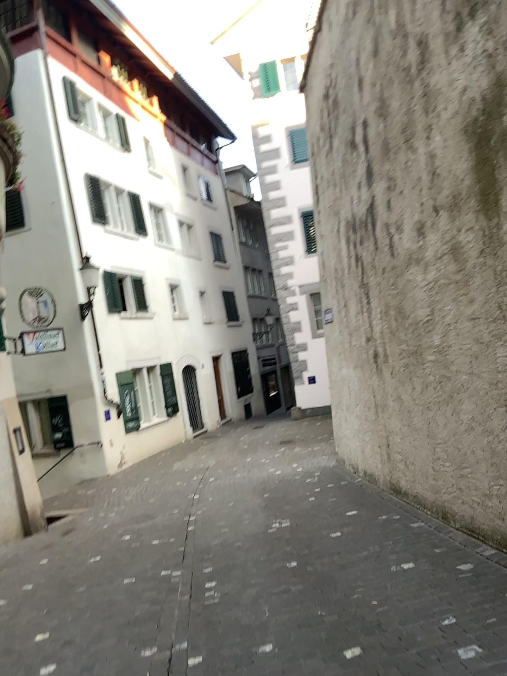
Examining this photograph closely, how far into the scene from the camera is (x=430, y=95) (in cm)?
430

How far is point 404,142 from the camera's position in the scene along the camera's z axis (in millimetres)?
4953

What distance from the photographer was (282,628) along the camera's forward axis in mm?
3275

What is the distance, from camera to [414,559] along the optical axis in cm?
400

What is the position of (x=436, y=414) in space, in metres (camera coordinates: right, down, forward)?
(1.51, 0.69, 4.64)

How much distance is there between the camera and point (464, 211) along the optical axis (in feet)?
12.7

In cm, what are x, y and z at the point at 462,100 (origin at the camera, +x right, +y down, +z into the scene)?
(140, -154, 376)

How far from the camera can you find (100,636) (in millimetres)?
3594

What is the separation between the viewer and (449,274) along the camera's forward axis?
4.18 meters

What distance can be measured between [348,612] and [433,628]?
57 centimetres

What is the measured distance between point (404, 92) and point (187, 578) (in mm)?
4446

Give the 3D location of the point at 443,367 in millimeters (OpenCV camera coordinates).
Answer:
(1505, 286, 4426)

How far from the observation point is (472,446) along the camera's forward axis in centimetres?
429

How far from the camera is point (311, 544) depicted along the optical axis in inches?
191
